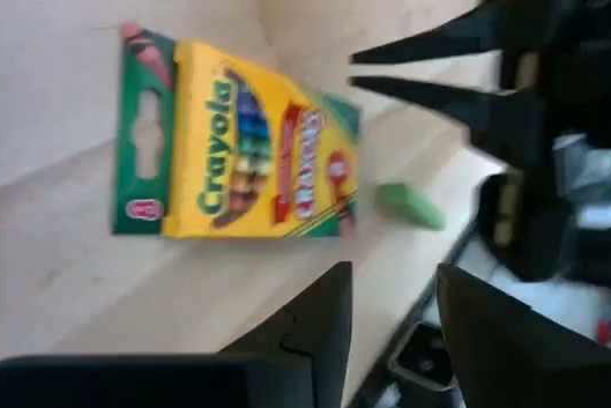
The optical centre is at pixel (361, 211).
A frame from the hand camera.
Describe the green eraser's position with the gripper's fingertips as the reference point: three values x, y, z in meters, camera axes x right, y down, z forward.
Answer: (0.013, -0.029, 0.122)
